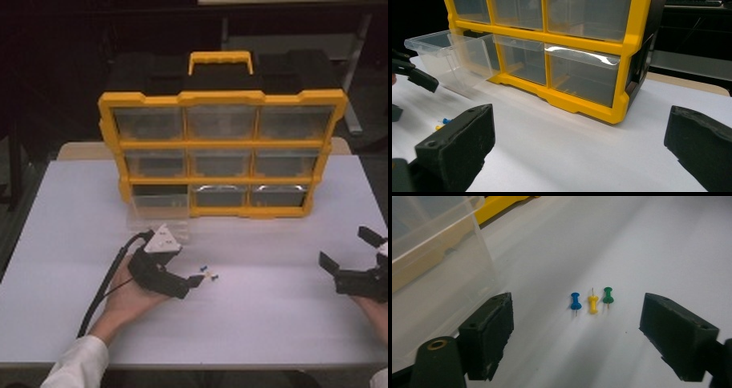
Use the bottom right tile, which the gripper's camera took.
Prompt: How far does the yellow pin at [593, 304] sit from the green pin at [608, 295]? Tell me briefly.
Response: Straight line: 1.6 cm.

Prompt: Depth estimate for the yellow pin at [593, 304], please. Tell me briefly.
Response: I'd estimate 14.7 cm.

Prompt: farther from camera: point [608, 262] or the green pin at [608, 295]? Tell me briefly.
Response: Point [608, 262] sits farther back.

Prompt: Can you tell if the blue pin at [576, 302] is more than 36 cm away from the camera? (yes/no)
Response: no

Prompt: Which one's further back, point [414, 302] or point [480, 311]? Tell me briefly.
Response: Point [414, 302] is more distant.

